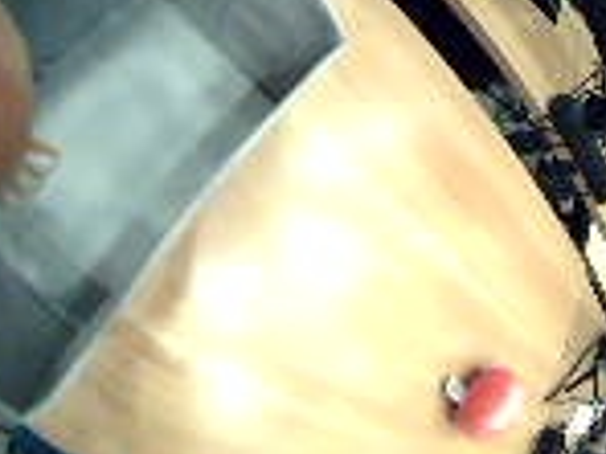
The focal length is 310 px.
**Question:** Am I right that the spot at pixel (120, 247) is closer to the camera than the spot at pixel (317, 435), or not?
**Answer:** Yes.

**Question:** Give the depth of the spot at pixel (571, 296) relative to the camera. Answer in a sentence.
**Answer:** The spot at pixel (571, 296) is at a depth of 23 in.

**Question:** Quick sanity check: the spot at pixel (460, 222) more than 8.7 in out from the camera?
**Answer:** Yes.

